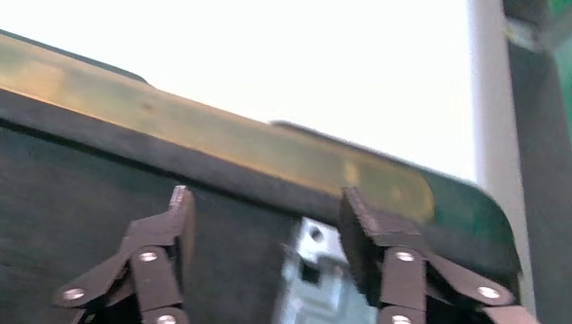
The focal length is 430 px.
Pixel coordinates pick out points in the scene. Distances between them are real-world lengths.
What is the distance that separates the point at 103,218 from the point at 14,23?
20.2 centimetres

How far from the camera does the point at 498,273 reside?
31.5 centimetres

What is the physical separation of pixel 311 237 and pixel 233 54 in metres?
0.196

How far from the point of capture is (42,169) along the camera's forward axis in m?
0.244

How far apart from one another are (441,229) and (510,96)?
0.754 ft

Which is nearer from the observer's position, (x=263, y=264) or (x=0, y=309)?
(x=0, y=309)

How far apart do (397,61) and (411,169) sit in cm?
15.1

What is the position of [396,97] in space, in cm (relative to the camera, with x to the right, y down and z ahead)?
(10.4, -6.0, 42.3)

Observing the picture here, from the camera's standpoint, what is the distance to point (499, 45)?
1.678 ft

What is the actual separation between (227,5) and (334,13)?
0.113m

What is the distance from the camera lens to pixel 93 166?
0.836ft

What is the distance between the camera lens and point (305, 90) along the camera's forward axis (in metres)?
0.392

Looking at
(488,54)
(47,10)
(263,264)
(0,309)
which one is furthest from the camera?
(488,54)

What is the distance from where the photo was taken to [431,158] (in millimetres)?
396

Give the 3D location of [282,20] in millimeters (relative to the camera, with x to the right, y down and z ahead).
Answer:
(-5, -138, 427)

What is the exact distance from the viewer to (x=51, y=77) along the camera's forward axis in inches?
10.96

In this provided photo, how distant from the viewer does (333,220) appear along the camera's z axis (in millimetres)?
290

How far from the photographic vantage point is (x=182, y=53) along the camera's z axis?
36.9 centimetres

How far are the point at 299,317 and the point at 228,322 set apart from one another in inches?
1.69

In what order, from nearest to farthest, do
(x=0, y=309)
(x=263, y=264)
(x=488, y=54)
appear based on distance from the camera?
(x=0, y=309) → (x=263, y=264) → (x=488, y=54)

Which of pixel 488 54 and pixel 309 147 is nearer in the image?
pixel 309 147

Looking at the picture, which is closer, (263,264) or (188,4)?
(263,264)

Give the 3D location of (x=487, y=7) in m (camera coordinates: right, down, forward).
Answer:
(0.235, -0.181, 0.538)
